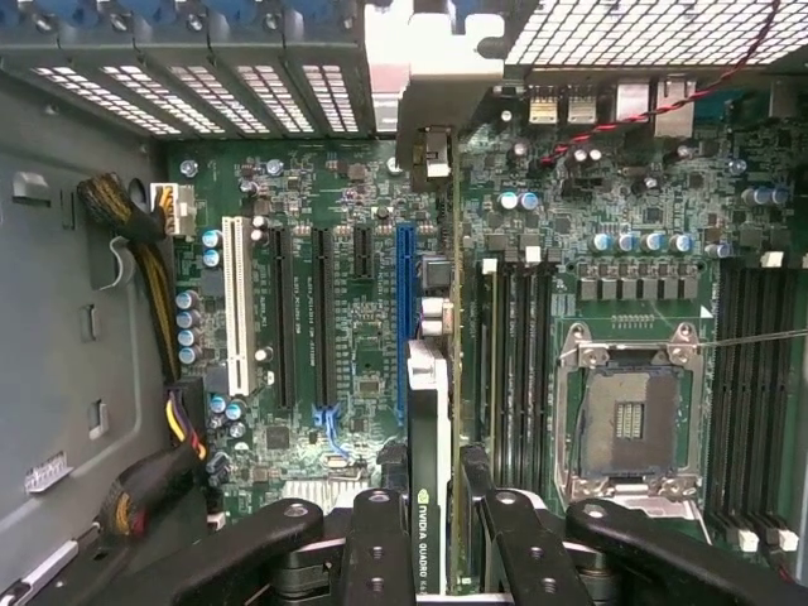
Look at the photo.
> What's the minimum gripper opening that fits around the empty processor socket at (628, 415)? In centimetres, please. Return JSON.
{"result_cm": 4.9}
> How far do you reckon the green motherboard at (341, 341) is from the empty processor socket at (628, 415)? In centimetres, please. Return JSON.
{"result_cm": 15.4}
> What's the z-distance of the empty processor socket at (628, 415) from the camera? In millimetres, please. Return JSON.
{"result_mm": 258}
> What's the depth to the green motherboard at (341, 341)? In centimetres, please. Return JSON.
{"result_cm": 25.3}
